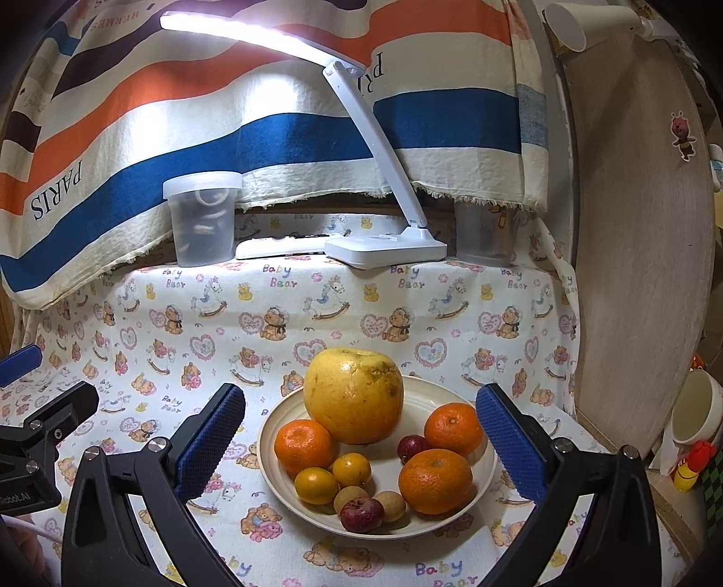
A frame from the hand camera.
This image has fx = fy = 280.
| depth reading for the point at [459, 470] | 5.8 inches |
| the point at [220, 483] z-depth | 6.6 inches |
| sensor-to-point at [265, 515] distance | 5.7 inches |
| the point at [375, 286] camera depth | 11.2 inches |
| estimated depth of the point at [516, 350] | 11.0 inches |
